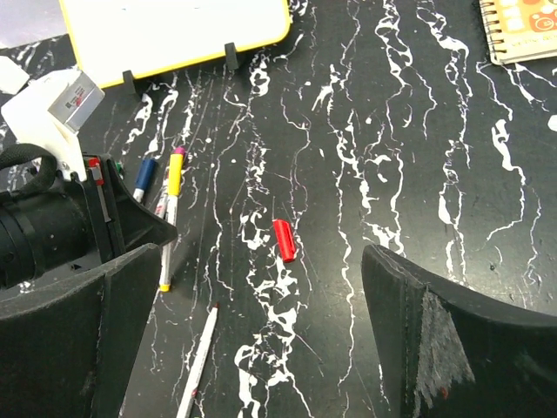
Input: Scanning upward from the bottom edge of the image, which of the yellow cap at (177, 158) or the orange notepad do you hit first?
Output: The yellow cap.
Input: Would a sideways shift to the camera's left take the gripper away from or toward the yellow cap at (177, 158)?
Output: Toward.
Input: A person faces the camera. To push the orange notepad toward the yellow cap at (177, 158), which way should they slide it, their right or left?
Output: Right.
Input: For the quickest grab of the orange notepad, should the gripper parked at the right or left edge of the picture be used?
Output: Right.
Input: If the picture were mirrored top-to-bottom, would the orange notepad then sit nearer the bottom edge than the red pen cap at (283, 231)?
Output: Yes.
